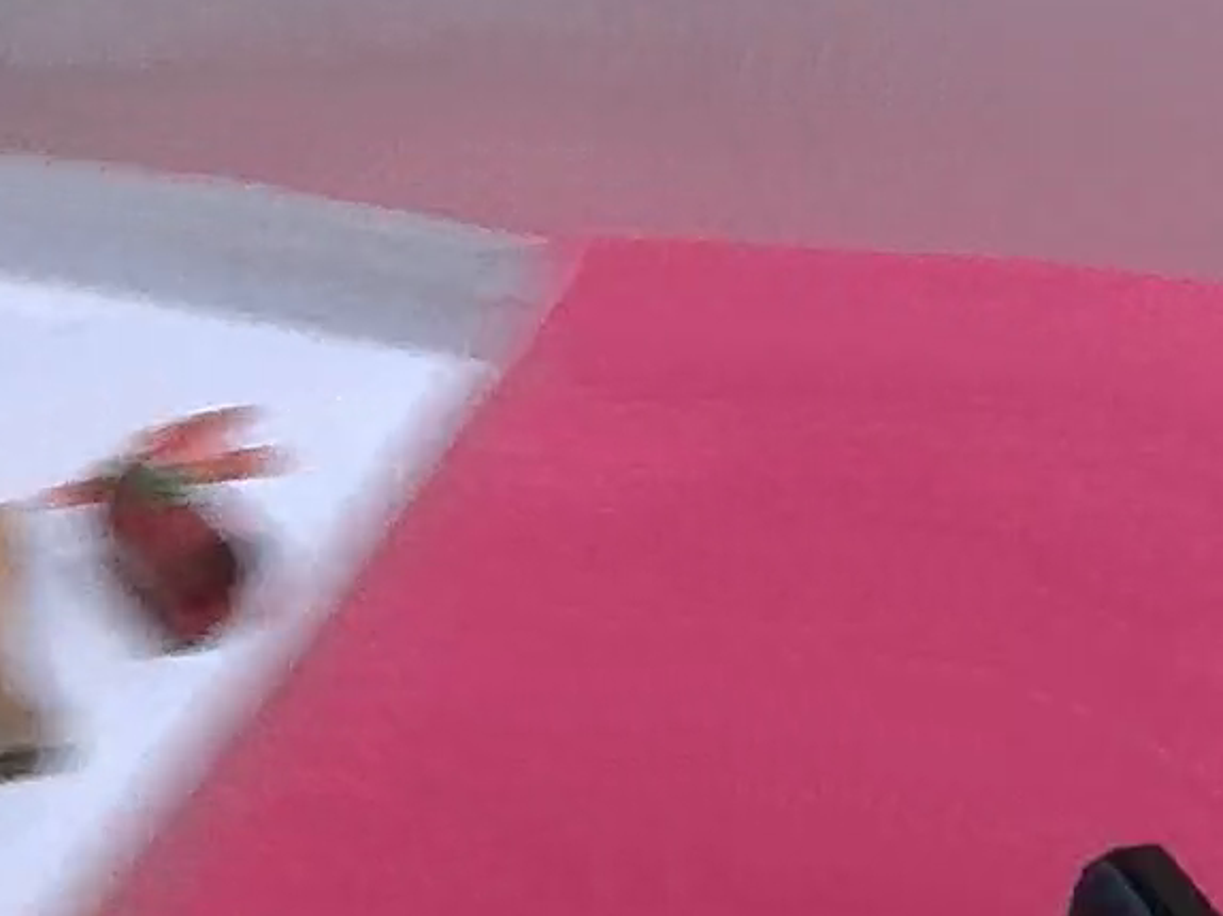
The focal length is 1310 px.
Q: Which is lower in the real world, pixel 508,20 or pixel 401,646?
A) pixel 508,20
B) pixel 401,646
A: B
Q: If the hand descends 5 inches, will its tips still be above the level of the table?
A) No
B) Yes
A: A
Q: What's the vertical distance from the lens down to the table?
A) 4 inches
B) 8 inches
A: B
